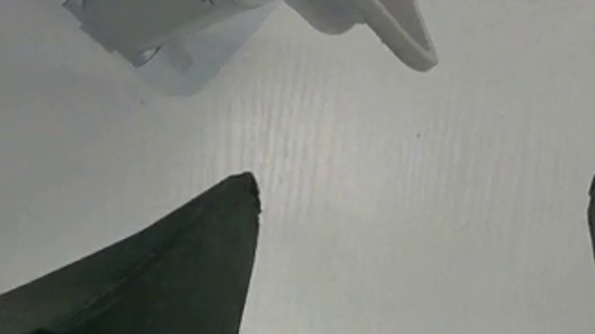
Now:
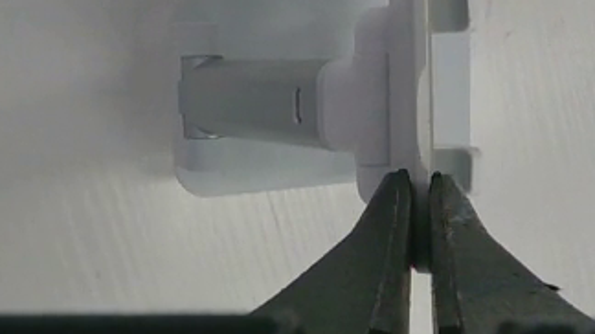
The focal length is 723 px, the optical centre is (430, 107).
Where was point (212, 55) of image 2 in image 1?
out of view
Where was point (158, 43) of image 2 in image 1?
out of view
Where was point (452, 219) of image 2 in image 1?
on the gripper
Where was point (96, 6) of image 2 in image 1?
out of view
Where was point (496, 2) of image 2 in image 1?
out of view
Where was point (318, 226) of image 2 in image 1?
out of view
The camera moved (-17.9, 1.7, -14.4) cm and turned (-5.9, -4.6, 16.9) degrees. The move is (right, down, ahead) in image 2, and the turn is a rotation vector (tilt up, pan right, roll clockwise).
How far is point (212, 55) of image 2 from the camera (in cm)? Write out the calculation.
In image 1: out of view, so can't triangulate
Estimated depth ≈ 23.0 cm
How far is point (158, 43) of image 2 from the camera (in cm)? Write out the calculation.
In image 1: out of view, so can't triangulate
Estimated depth ≈ 25.0 cm
